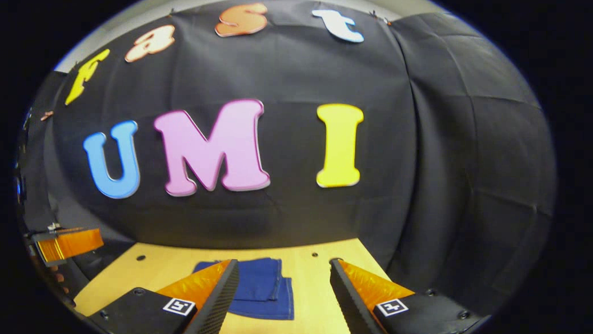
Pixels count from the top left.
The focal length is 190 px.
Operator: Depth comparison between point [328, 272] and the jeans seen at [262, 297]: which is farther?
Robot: point [328, 272]
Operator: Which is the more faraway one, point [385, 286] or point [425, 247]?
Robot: point [425, 247]
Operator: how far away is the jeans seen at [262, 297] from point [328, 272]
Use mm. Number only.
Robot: 238
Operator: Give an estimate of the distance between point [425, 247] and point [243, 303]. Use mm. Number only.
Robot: 767
